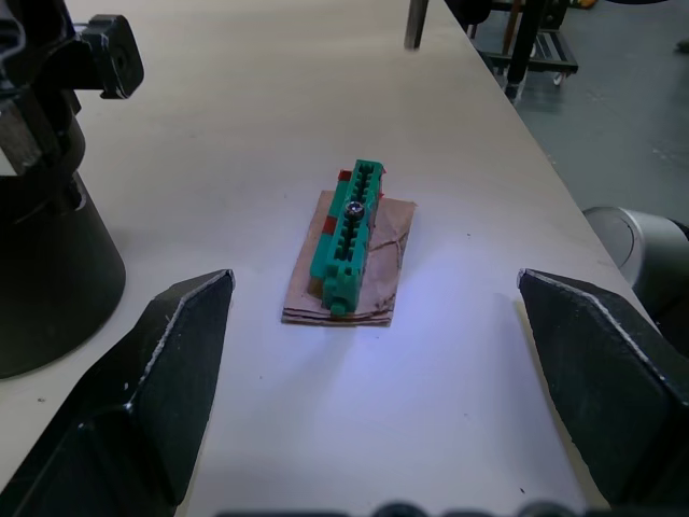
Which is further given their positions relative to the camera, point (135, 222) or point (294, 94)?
point (294, 94)

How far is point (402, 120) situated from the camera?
16.4 cm

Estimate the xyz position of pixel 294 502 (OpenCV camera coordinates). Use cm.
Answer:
(-0.9, 4.3, 7.3)

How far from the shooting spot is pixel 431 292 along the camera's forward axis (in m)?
0.108

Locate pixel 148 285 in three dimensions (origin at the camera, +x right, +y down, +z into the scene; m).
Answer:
(-0.050, 0.008, 0.108)

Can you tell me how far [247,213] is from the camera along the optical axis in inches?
4.96

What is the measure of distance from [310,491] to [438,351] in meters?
0.041

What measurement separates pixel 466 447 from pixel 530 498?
1.3 centimetres

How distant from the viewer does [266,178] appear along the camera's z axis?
0.138 m

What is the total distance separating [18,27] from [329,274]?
6.8 centimetres

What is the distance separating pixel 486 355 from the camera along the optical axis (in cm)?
9.5

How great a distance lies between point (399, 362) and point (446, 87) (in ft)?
0.451

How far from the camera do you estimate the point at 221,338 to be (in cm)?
9.3

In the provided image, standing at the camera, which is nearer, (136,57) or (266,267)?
(136,57)

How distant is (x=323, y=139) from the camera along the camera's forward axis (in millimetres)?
154

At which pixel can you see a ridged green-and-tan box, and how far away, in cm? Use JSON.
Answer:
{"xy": [350, 242], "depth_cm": 10.3}

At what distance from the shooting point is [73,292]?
91 mm

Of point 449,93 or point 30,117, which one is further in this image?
point 449,93
